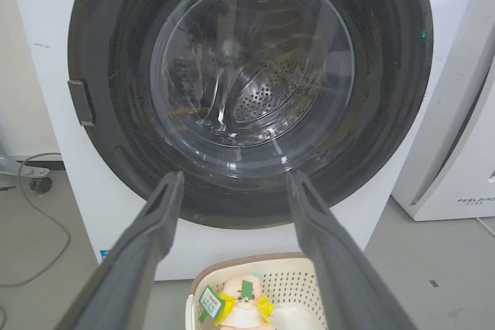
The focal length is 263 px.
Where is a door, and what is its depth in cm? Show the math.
Pixel: (383, 111)
Edge pixels: (73, 102), (421, 102)
Span in pixels = 421 - 73 = 348 px
Real span ≈ 48.3 cm
Distance from the camera = focal length × real span / span in pixels = 263 × 48.3 / 348 = 36.5 cm
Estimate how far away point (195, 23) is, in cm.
36.1
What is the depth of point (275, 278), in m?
0.56
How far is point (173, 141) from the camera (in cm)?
43.5
